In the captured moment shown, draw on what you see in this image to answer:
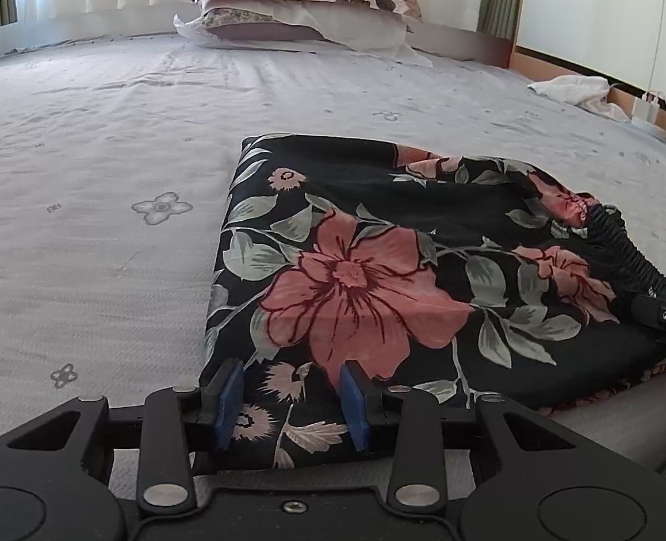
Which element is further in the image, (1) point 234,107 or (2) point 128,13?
(2) point 128,13

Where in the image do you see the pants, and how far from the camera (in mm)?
(389, 273), 215 mm

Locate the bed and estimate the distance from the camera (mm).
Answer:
(37, 250), 225 mm

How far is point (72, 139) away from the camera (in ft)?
1.29

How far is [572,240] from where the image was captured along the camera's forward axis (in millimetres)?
276

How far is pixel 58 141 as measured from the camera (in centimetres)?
38.4

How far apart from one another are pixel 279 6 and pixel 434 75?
50.7 centimetres

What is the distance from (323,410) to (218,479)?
0.145ft

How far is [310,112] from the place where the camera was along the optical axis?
54.6 cm

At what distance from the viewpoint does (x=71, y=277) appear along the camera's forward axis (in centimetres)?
20.9

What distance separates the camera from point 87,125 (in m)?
0.43

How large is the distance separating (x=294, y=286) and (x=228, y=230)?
5.7 cm

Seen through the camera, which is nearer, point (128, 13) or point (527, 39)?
point (128, 13)

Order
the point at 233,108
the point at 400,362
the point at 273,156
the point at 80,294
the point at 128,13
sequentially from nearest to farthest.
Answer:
the point at 400,362
the point at 80,294
the point at 273,156
the point at 233,108
the point at 128,13

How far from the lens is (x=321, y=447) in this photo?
135mm

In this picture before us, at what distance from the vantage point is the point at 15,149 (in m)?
0.36

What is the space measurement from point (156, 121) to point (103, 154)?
0.394ft

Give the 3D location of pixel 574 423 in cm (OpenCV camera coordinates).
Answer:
(11.2, 6.9, 16.5)

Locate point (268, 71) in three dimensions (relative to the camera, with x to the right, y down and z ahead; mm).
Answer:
(-128, -418, 823)
